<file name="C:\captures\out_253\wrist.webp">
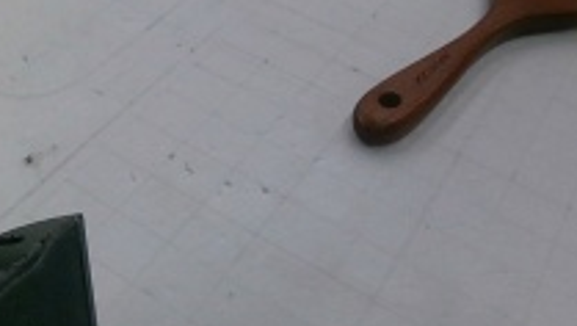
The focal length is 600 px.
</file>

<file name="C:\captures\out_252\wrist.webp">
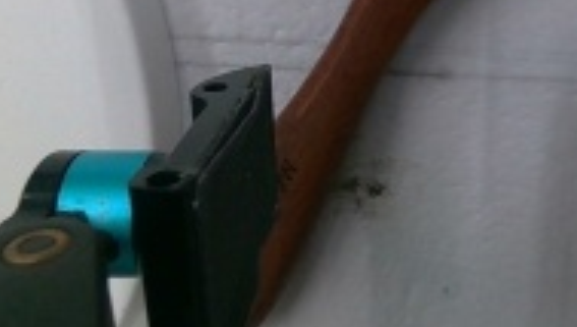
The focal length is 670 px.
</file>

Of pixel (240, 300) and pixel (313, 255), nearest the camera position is pixel (240, 300).
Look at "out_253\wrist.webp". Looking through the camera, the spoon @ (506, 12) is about 28.7 centimeters away.
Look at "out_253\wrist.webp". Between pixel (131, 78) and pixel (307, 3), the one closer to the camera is pixel (131, 78).
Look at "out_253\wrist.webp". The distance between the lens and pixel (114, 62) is 26.8 centimeters.
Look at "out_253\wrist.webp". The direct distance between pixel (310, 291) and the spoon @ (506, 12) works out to 17.4 centimeters.
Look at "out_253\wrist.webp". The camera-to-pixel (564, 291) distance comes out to 20.7 centimeters.
